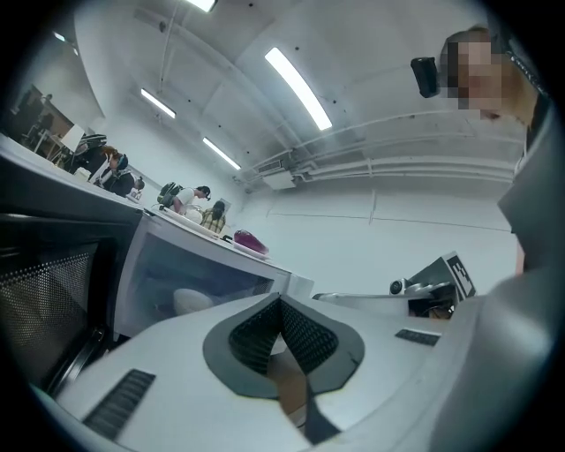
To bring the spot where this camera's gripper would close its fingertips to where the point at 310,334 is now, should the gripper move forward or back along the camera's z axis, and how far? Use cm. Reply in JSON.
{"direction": "back", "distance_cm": 4.4}

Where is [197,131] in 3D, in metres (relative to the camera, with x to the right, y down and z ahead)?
(-2.410, -2.736, 2.938)

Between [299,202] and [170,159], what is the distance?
12.364 ft

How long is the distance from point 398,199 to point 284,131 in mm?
2484

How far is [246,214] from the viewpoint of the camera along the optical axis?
4.21 metres

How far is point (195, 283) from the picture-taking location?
0.22 metres

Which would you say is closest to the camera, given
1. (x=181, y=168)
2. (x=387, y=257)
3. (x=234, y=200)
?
(x=387, y=257)

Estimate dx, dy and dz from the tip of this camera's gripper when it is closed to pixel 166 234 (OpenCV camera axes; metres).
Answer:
(-0.188, -0.042, 0.060)

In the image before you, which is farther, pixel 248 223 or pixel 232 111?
pixel 248 223

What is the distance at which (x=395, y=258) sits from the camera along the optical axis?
1440 mm

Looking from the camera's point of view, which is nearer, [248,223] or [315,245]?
[315,245]

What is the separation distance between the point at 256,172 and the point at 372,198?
295.4 cm

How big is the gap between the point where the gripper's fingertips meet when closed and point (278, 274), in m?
0.22

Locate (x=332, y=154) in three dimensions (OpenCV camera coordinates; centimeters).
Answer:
(101.0, -146.3, 241.9)

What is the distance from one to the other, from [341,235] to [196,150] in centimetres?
454.5

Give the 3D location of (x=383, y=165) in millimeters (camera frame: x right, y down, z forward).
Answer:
(1551, -948, 1658)

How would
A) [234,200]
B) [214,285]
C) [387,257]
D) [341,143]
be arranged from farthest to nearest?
[234,200], [341,143], [387,257], [214,285]

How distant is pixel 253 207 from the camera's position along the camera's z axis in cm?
417.6

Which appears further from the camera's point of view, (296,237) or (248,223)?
(248,223)

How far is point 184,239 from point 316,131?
286.5 centimetres

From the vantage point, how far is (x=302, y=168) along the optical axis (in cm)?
269.4

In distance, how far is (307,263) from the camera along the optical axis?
2211 millimetres

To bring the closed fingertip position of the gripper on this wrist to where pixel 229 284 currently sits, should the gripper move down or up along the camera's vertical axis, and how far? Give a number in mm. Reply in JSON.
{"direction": "down", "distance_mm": 73}

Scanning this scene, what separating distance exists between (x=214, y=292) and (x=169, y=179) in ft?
13.92

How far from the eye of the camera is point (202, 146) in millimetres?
3349

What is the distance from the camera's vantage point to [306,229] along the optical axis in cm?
256.0

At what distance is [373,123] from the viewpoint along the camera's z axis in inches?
64.96
